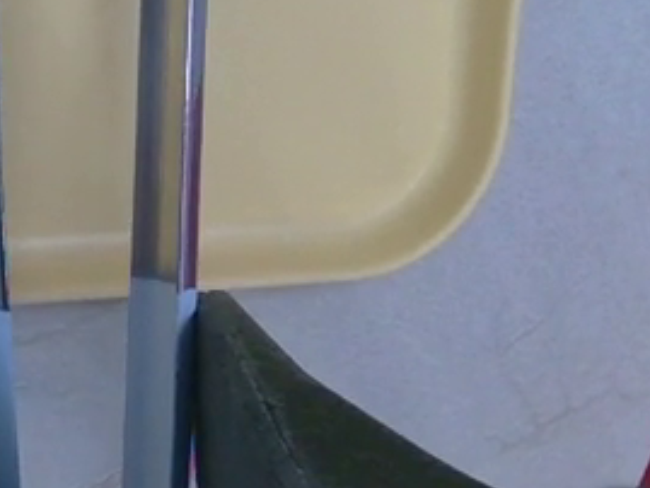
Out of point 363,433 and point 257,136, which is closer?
point 363,433

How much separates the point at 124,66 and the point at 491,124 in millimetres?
82

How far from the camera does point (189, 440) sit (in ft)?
0.439

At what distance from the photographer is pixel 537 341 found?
0.906ft

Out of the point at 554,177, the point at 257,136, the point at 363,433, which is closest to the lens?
the point at 363,433

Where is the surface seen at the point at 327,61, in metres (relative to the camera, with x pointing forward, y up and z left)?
(0.227, 0.039, 0.000)

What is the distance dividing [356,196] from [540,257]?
0.055m

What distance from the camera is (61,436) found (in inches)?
8.92

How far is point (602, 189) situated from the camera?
0.271 metres

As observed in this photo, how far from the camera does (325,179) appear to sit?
23.4 cm

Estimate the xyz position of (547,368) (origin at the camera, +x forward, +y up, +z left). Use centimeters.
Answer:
(28.0, -3.1, -5.3)

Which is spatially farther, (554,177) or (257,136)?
(554,177)

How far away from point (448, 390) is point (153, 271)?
0.473ft

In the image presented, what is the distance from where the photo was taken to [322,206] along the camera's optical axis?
9.28 inches

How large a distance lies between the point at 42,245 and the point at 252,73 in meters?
0.056

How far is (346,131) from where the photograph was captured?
0.233 m

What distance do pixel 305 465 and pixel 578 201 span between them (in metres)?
0.195

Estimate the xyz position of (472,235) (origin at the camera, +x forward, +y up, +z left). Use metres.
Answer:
(0.259, 0.002, -0.033)

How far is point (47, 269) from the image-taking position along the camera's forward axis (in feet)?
0.687

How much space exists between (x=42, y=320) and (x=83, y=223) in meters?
0.023

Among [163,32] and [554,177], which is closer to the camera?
[163,32]

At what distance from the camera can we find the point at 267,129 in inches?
8.85

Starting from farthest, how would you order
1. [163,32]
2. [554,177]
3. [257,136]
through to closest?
1. [554,177]
2. [257,136]
3. [163,32]
